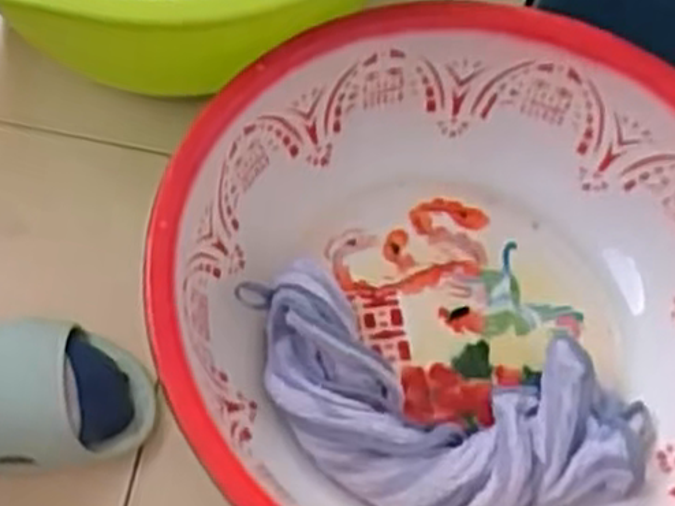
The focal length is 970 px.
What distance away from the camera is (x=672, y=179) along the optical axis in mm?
683

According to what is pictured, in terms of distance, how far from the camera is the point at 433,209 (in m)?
0.729

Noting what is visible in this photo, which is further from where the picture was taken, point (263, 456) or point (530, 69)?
point (530, 69)

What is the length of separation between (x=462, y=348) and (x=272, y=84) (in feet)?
0.717

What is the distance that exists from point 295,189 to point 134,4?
7.83 inches

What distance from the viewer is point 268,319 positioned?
2.138 ft

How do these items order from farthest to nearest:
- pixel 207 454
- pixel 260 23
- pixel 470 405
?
1. pixel 470 405
2. pixel 260 23
3. pixel 207 454

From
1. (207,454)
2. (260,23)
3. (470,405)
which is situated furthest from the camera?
(470,405)

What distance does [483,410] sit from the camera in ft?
2.181

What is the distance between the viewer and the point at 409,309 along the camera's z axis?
693mm

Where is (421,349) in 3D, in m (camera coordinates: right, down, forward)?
(0.054, 0.063, 0.682)

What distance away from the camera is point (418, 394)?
67.1 centimetres

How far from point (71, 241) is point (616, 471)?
0.385 meters

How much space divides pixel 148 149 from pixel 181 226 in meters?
0.159

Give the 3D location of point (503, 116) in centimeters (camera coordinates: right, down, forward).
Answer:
(11.7, -9.9, 72.0)

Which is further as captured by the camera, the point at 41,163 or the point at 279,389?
the point at 41,163

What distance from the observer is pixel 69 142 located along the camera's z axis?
735mm

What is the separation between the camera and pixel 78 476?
24.46 inches

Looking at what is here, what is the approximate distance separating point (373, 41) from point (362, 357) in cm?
21.2

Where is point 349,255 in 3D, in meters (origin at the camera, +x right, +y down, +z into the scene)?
(0.007, 0.001, 0.706)

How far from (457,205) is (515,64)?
0.360 ft

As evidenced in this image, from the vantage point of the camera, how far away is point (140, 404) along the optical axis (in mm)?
644

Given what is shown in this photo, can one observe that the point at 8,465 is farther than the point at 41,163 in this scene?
No
